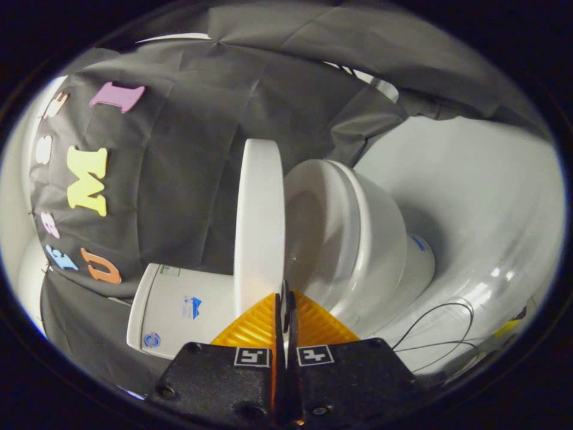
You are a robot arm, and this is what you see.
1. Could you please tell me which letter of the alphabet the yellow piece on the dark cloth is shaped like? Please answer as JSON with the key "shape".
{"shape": "letter M"}
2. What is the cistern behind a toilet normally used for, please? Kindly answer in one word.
Flushing
3. how far away is the toilet lid at x=258, y=221 from the camera in this shot
Measure in m.
0.147
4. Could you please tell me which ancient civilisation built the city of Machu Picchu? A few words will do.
The Inca civilisation
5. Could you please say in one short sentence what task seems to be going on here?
The gripper seems to be raising or lowering a toilet lid.
